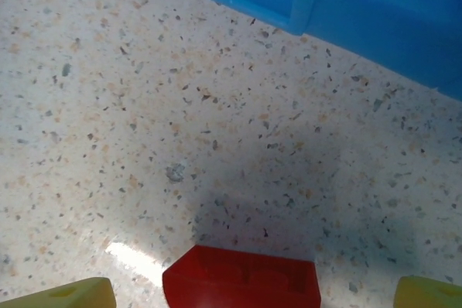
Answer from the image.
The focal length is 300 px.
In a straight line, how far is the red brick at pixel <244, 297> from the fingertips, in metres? approx. 0.005 metres
